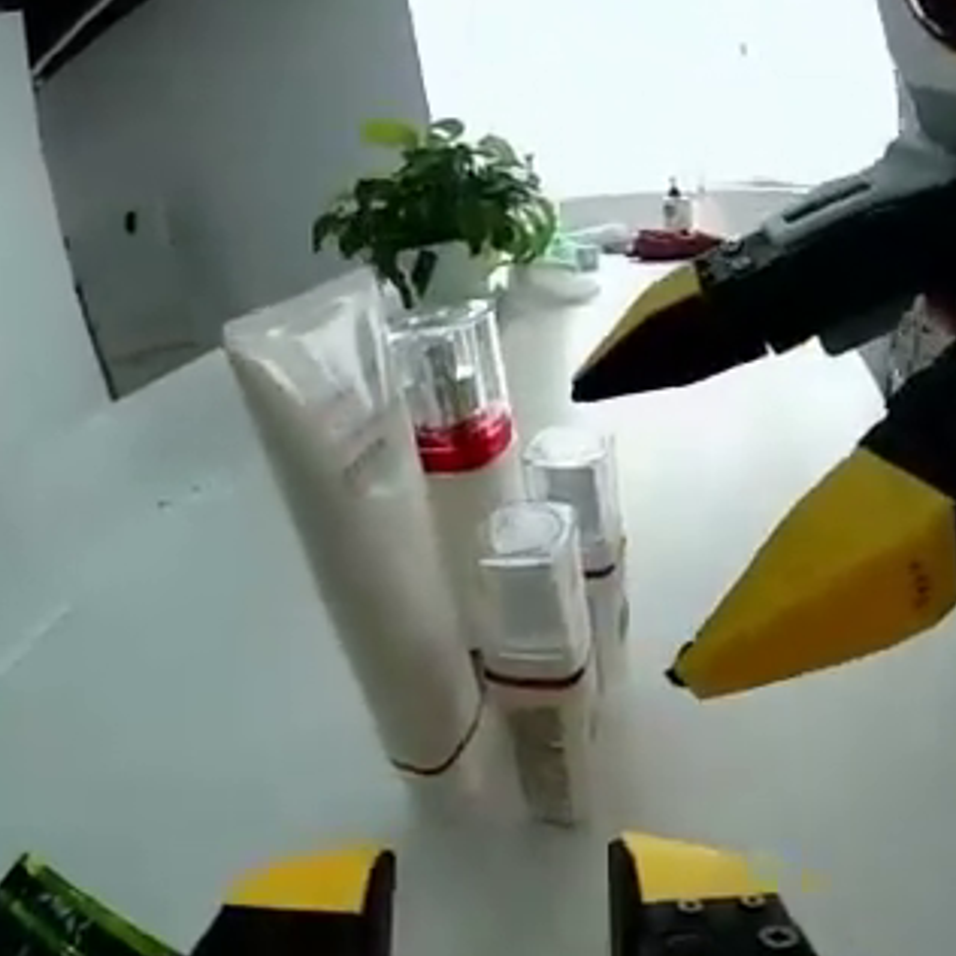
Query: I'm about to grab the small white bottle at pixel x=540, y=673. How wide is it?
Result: About 2.9 cm.
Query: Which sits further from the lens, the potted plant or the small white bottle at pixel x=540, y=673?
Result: The potted plant.
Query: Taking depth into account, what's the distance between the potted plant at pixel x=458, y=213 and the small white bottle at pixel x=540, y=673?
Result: About 87.8 cm.
